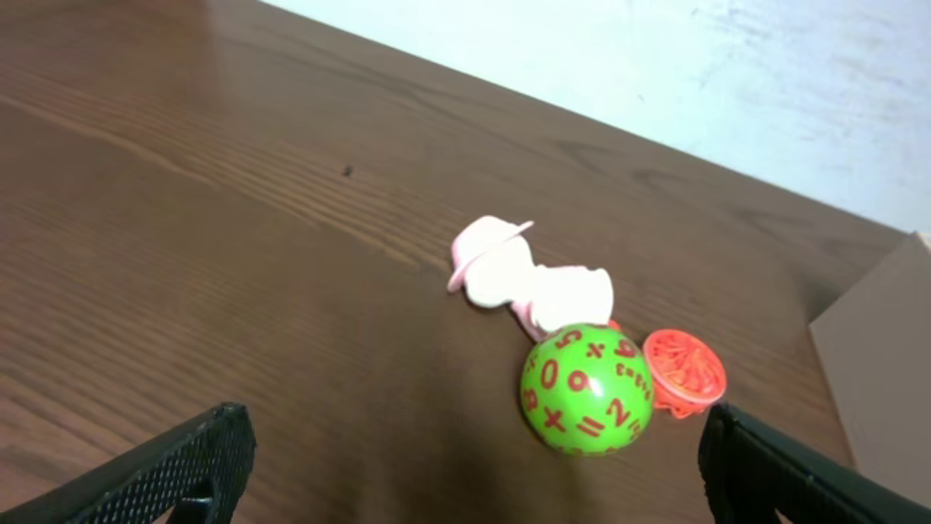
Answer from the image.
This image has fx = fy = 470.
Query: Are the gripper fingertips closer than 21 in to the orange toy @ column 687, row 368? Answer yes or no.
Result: Yes
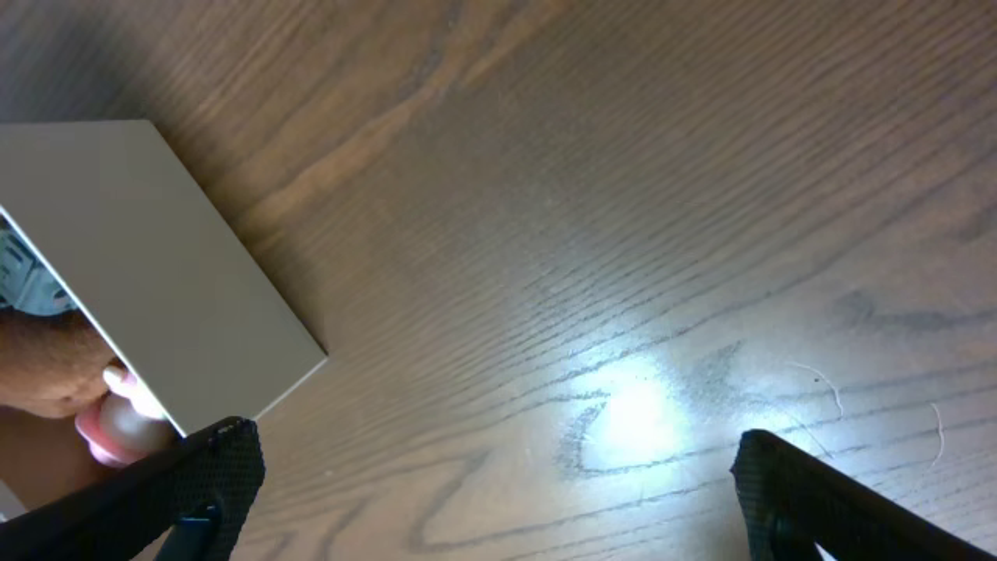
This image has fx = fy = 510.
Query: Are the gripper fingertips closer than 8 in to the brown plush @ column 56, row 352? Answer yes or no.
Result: No
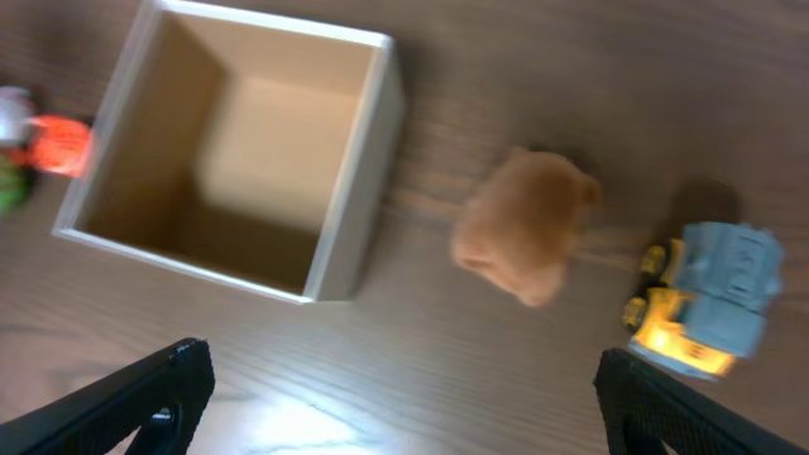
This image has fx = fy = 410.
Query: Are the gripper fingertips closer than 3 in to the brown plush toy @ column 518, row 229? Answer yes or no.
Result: No
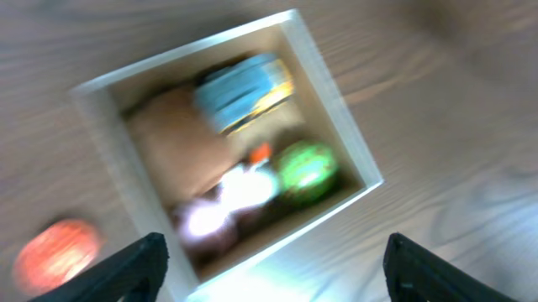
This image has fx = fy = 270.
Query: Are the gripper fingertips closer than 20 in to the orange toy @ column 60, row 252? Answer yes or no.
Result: Yes
